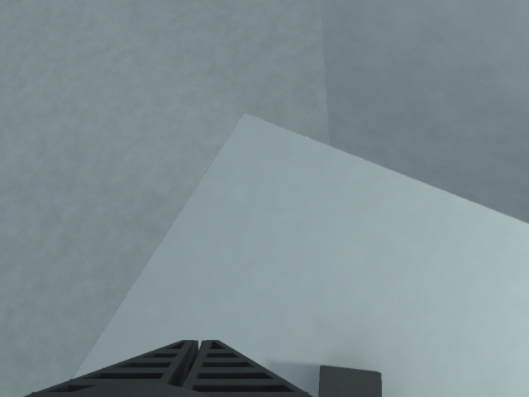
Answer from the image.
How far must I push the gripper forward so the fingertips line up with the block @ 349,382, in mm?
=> 211 mm
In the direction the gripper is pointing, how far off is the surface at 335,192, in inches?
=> 14.4 in
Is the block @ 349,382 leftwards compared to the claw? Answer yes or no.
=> no
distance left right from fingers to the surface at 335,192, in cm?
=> right: 10.4 cm
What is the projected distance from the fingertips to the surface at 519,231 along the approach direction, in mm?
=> 303 mm
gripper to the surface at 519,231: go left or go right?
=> right
